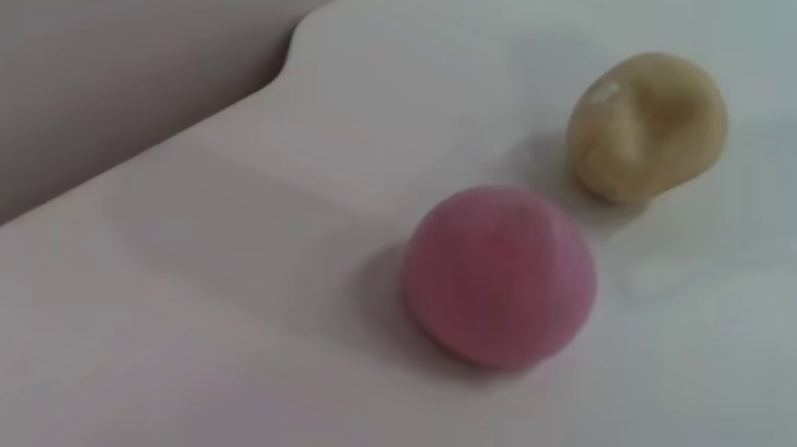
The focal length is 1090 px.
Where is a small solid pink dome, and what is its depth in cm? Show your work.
Position in the image: (501, 285)
Endpoints: (423, 222), (576, 331)
Apparent size = sqrt((576 - 423)**2 + (331 - 222)**2) = 188 px
Physical size ~ 6.2 cm
Distance from the camera = focal length * physical size / apparent size = 1090 * 6.2 / 188 = 35.9 cm
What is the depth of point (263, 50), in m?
0.480
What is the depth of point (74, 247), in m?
0.372
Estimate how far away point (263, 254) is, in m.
0.388
